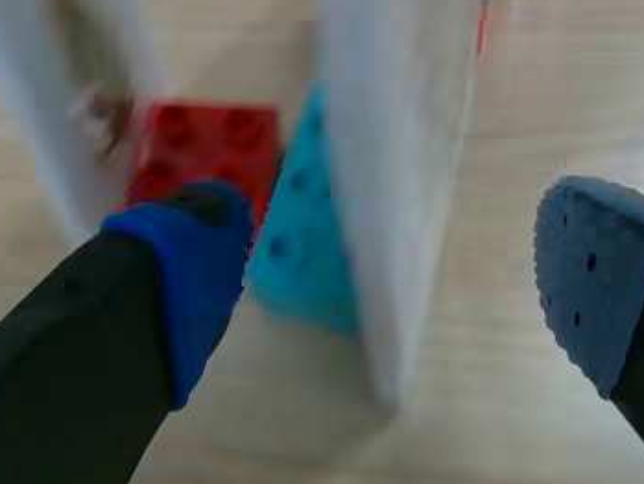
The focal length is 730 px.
The straight-line distance between the spot at pixel [513, 220] and the teal brick @ [303, 250] is 6 centimetres.
Of the teal brick @ [303, 250] and the spot at pixel [497, 213], the one farther from the camera is the spot at pixel [497, 213].
Along the camera's viewing axis, the spot at pixel [451, 324] is 17 centimetres out.
Between the spot at pixel [181, 387] and the spot at pixel [554, 13], the object deeper in the scene is the spot at pixel [554, 13].
The direct distance between the spot at pixel [554, 13] and the spot at pixel [451, 324] works out to 10 centimetres.
From the look of it, the spot at pixel [355, 418] is 17 centimetres from the camera.
